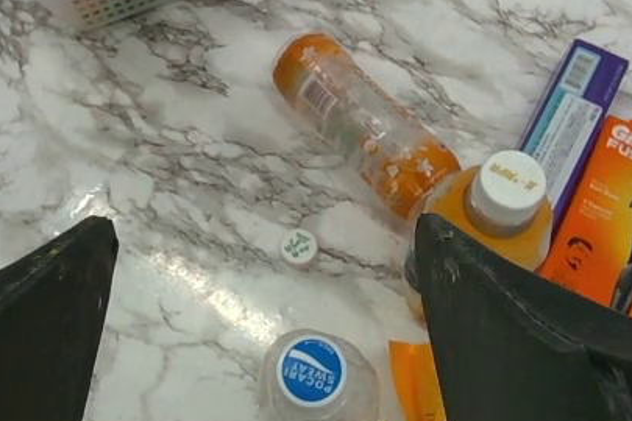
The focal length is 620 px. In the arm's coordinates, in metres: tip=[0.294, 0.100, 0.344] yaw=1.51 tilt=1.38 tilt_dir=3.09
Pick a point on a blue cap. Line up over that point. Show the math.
Blue cap: at (312, 364)
Going straight down, the gripper lands at: (293, 336)
Offset right in the picture ≈ 0.007 m
Offset up in the picture ≈ -0.012 m
Picture right, in the arm's axes = (cos(yaw), sin(yaw)) = (cos(1.51), sin(1.51)) = (0.061, 0.998)
Picture up, in the arm's axes = (-sin(yaw), cos(yaw)) = (-0.998, 0.061)
Move = offset right × picture right + offset up × picture up = 0.007 × (0.061, 0.998) + (-0.012) × (-0.998, 0.061) = (0.012, 0.006) m
Goal = tip + move = (0.294, 0.100) + (0.012, 0.006) = (0.306, 0.106) m
Distance to move = √(0.012² + 0.006²) = 0.013 m
Lined up before the move (within 0.02 m)? 0.013 < 0.02, so yes
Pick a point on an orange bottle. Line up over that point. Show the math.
Orange bottle: at (394, 152)
Going straight down, the gripper lands at: (293, 336)
Offset right in the picture ≈ 0.066 m
Offset up in the picture ≈ 0.160 m
Picture right, in the arm's axes = (cos(yaw), sin(yaw)) = (cos(1.51), sin(1.51)) = (0.061, 0.998)
Picture up, in the arm's axes = (-sin(yaw), cos(yaw)) = (-0.998, 0.061)
Move = offset right × picture right + offset up × picture up = 0.066 × (0.061, 0.998) + 0.160 × (-0.998, 0.061) = (-0.156, 0.076) m
Goal = tip + move = (0.294, 0.100) + (-0.156, 0.076) = (0.138, 0.176) m
Distance to move = √((-0.156)² + 0.076²) = 0.174 m
Lined up before the move (within 0.02 m)? 0.174 ≥ 0.02, so no
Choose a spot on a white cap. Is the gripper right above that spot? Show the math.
White cap: at (511, 183)
Going straight down, the gripper lands at: (293, 336)
Offset right in the picture ≈ 0.098 m
Offset up in the picture ≈ 0.064 m
Picture right, in the arm's axes = (cos(yaw), sin(yaw)) = (cos(1.51), sin(1.51)) = (0.061, 0.998)
Picture up, in the arm's axes = (-sin(yaw), cos(yaw)) = (-0.998, 0.061)
Move = offset right × picture right + offset up × picture up = 0.098 × (0.061, 0.998) + 0.064 × (-0.998, 0.061) = (-0.058, 0.102) m
Goal = tip + move = (0.294, 0.100) + (-0.058, 0.102) = (0.236, 0.202) m
Distance to move = √((-0.058)² + 0.102²) = 0.117 m
Lined up (within 0.02 m)? 0.117 ≥ 0.02, so no
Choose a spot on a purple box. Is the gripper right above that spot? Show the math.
Purple box: at (562, 130)
Going straight down, the gripper lands at: (293, 336)
Offset right in the picture ≈ 0.203 m
Offset up in the picture ≈ 0.189 m
Picture right, in the arm's axes = (cos(yaw), sin(yaw)) = (cos(1.51), sin(1.51)) = (0.061, 0.998)
Picture up, in the arm's axes = (-sin(yaw), cos(yaw)) = (-0.998, 0.061)
Move = offset right × picture right + offset up × picture up = 0.203 × (0.061, 0.998) + 0.189 × (-0.998, 0.061) = (-0.176, 0.214) m
Goal = tip + move = (0.294, 0.100) + (-0.176, 0.214) = (0.118, 0.314) m
Distance to move = √((-0.176)² + 0.214²) = 0.277 m
Lined up (within 0.02 m)? 0.277 ≥ 0.02, so no
